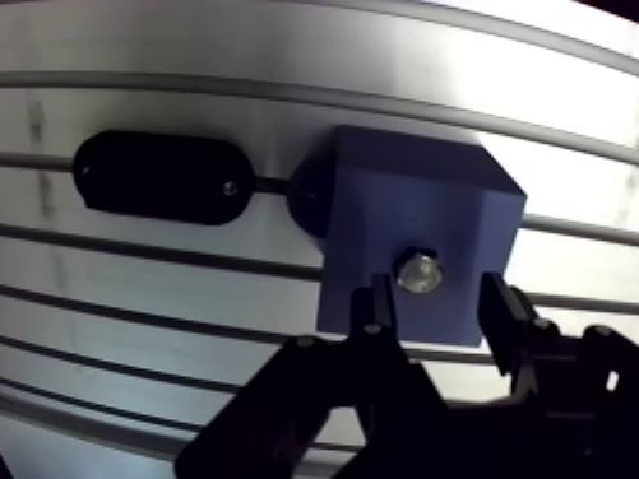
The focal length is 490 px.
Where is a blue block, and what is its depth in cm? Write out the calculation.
Location: (426, 195)
Edge pixels: (329, 228), (511, 247)
Apparent size = √((511 - 329)² + (247 - 228)²) = 183 px
Actual size ≈ 7.2 cm
Distance = focal length · actual size / apparent size = 490 · 7.2 / 183 = 19.3 cm
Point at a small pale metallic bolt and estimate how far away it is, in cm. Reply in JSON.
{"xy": [417, 266], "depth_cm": 18.6}
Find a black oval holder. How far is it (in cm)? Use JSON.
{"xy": [165, 177], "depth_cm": 23.5}
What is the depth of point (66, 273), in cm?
27.9
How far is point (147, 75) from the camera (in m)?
0.23
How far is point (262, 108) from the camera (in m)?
0.23
